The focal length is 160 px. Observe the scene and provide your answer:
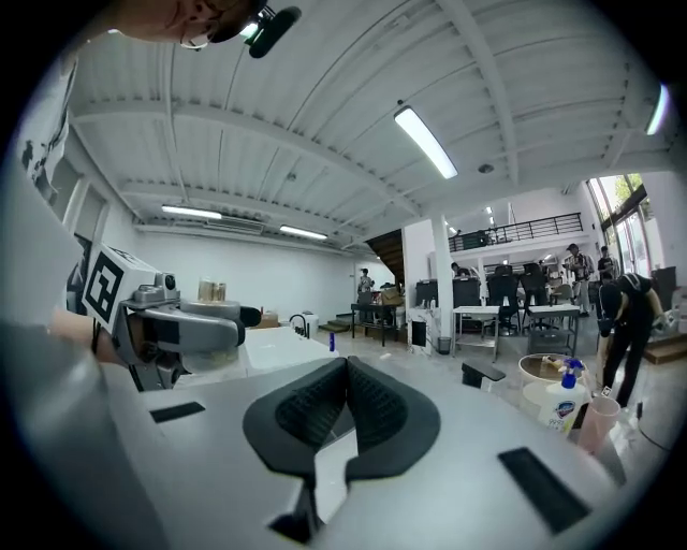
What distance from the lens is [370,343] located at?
12.259 feet

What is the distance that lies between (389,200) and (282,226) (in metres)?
2.37

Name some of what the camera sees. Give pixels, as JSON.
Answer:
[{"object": "mezzanine railing", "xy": [527, 229]}]

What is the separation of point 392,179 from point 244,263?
4349mm

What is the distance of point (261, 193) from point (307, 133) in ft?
5.46

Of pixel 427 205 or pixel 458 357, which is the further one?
pixel 427 205

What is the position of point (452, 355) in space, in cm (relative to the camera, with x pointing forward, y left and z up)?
(245.6, -191.8, -142.4)

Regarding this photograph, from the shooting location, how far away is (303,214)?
3.57 metres

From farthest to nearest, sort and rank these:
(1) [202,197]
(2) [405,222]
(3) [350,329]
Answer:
1. (3) [350,329]
2. (2) [405,222]
3. (1) [202,197]

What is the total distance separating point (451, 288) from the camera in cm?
285.4

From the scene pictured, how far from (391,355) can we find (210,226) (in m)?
5.01

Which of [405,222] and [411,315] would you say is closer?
[411,315]

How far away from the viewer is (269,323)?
3.64m

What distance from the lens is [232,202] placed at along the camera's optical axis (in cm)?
268.8

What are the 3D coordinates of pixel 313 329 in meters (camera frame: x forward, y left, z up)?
(4.652, 0.952, -1.582)

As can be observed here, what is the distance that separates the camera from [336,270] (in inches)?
238.89

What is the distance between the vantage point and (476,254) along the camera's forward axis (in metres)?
7.01

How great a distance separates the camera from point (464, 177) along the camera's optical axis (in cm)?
223.8
